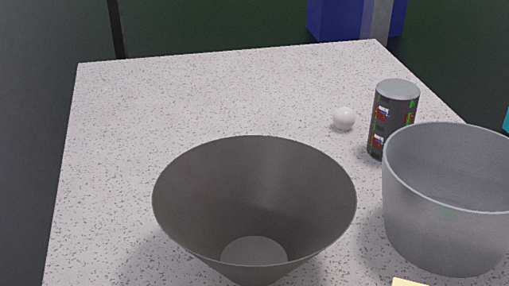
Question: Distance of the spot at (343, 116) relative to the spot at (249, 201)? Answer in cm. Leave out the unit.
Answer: 28

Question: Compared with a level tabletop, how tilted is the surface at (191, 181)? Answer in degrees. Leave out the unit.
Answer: 58

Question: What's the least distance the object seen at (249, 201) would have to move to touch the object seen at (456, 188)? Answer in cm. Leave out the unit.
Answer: 5

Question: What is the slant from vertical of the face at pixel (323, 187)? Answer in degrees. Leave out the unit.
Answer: 32

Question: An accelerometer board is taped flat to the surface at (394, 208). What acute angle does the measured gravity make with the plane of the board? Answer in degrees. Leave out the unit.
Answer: 9

